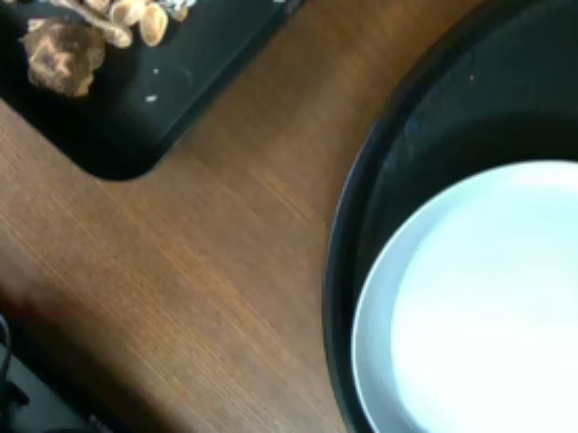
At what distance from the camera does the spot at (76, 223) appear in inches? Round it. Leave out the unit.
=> 14
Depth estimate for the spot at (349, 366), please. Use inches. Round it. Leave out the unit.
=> 14
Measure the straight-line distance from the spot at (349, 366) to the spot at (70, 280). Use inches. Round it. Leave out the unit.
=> 6
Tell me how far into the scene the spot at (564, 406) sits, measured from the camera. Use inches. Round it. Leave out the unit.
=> 15
